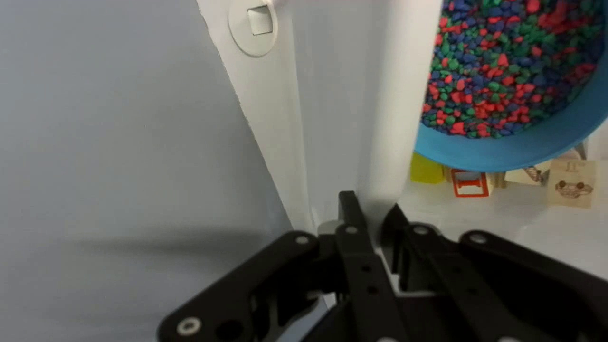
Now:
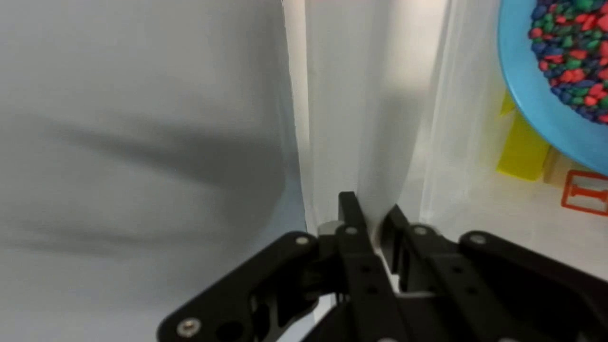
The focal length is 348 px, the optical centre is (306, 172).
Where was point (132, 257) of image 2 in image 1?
out of view
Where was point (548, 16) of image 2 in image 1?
hidden
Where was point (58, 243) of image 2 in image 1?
out of view
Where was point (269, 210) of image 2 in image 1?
hidden
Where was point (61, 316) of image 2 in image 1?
out of view
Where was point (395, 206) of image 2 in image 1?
on the gripper
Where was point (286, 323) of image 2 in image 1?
on the gripper
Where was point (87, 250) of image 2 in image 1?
out of view
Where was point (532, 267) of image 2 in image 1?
on the gripper
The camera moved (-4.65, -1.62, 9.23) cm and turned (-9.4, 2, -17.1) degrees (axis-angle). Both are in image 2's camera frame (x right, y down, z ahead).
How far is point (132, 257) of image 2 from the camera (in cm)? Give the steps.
In image 1: out of view, so can't triangulate
Depth: about 32.6 cm
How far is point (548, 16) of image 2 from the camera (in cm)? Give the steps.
In image 1: hidden, so can't triangulate
Depth: about 20.4 cm
